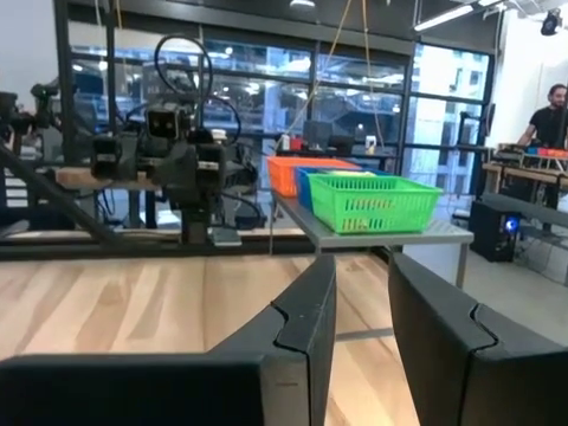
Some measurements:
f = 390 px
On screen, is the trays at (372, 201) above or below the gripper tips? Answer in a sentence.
In the frame, the trays at (372, 201) is above the gripper tips.

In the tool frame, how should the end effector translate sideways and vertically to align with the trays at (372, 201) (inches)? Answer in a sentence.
The sideways and vertical offset from the gripper's axis to the trays at (372, 201) is 1.4 in to the right and 3.8 in down.

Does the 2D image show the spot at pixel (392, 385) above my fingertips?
No.

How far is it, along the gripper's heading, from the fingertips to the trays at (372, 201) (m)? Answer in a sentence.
The axial distance from the jaws to the trays at (372, 201) is 0.340 m.

